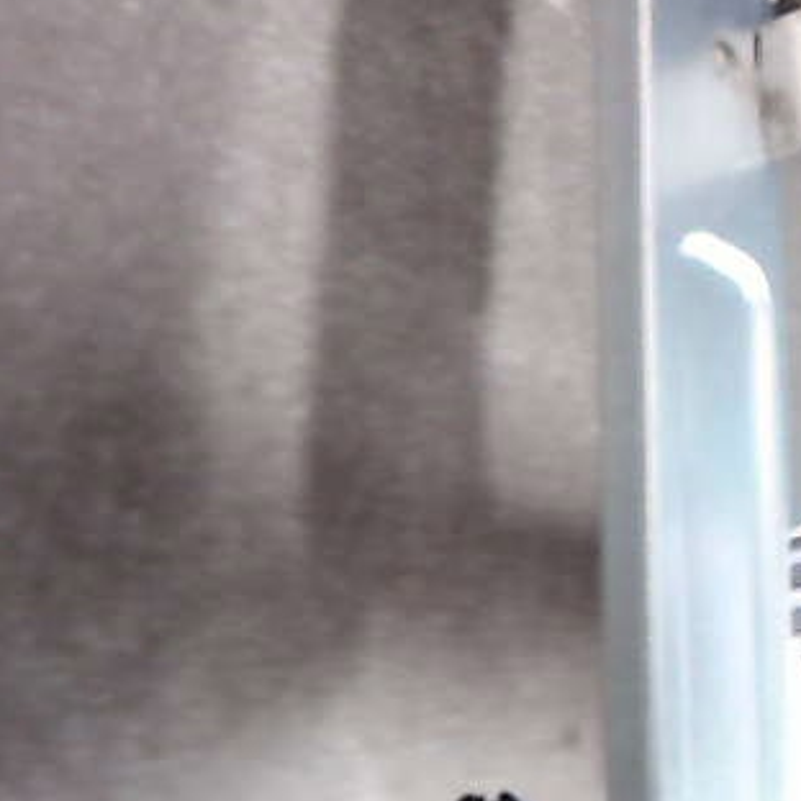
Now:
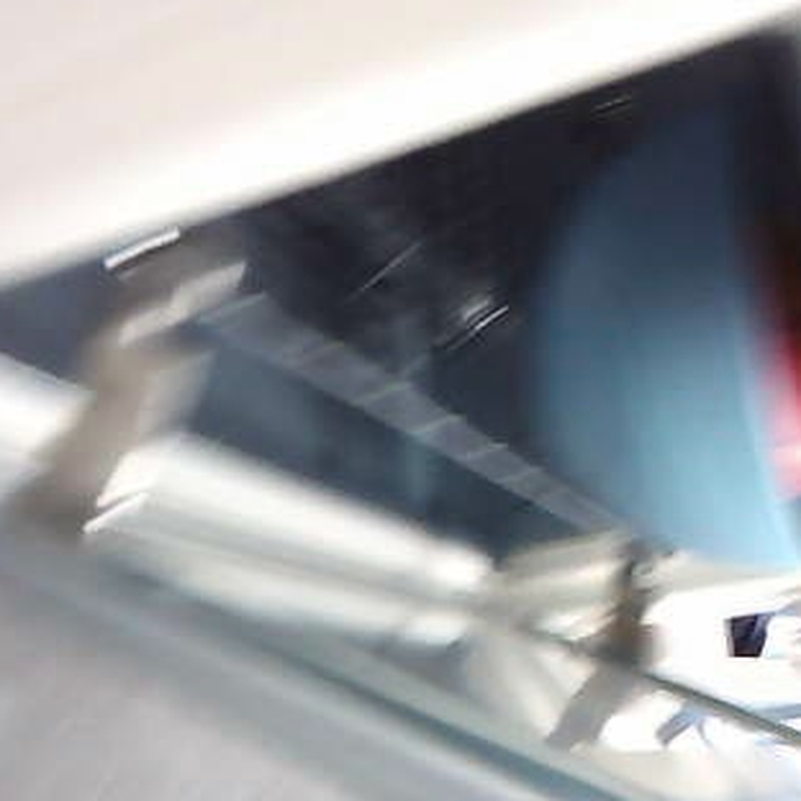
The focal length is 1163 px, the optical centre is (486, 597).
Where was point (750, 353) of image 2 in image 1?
out of view
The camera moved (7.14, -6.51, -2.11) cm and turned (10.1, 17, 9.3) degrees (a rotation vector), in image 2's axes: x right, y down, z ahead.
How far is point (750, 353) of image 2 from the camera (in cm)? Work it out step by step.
In image 1: out of view, so can't triangulate
Estimated depth ≈ 20.3 cm
